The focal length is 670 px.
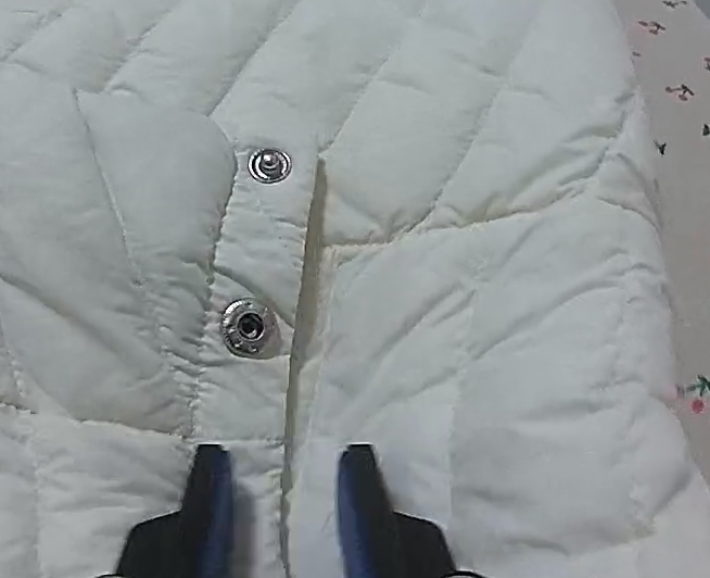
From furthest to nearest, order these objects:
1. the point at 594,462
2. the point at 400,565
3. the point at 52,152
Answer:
1. the point at 52,152
2. the point at 594,462
3. the point at 400,565

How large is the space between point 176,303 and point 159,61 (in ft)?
0.225

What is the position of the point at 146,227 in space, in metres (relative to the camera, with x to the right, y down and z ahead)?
(-0.044, -0.013, 0.135)

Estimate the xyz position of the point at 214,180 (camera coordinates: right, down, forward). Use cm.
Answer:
(-3.1, -2.4, 14.4)

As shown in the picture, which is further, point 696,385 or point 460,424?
point 696,385

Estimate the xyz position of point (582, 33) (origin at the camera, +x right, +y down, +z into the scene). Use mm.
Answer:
(61, -67, 160)

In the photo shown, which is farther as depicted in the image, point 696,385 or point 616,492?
point 696,385

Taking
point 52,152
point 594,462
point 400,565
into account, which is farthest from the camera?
point 52,152

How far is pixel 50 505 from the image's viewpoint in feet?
0.357

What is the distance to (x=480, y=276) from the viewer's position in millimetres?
137

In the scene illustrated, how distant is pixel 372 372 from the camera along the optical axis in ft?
0.438

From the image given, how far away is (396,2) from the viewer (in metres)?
0.174

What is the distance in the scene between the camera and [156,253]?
0.134 m

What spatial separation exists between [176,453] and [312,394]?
0.030 metres

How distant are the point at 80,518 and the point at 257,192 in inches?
3.09

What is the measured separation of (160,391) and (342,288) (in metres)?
0.044

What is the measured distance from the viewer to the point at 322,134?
0.156m

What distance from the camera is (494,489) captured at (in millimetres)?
114

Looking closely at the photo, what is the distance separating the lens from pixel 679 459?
4.31 inches

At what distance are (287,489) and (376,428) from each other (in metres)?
0.021

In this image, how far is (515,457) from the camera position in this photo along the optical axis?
115 mm

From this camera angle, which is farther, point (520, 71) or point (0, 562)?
point (520, 71)

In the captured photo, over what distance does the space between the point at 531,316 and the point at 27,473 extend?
103 millimetres
